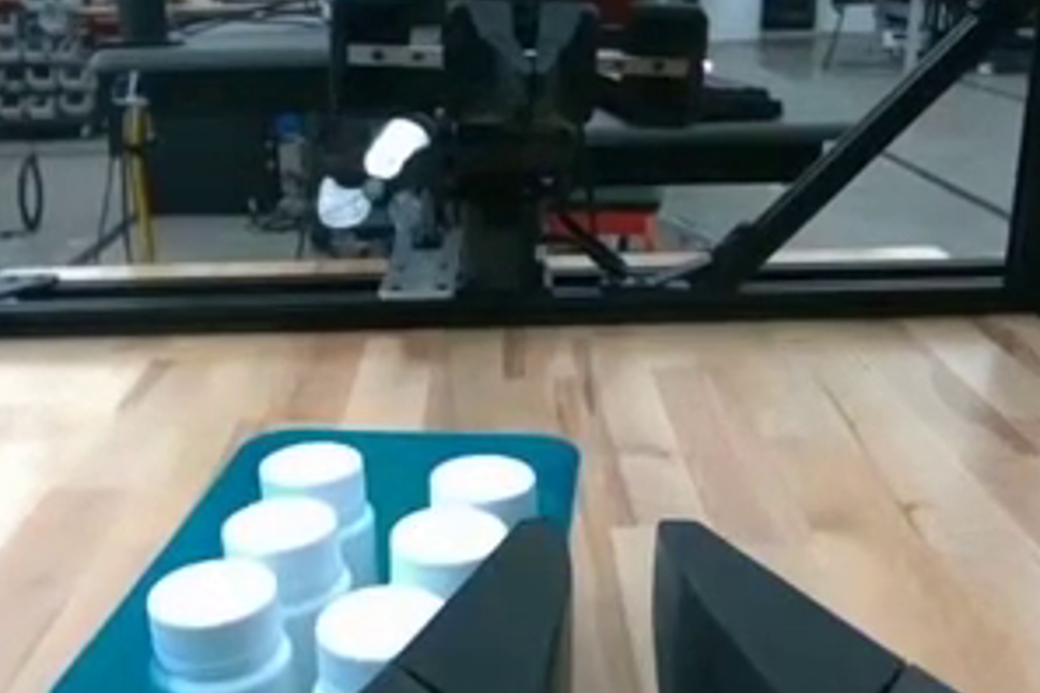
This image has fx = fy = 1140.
Is the width of the round cap at (215,621) over 2 cm? Reply YES or NO.
YES
For the round cap at (215,621) to end up horizontally centred in the image, which way sideways does it need to move?
Right
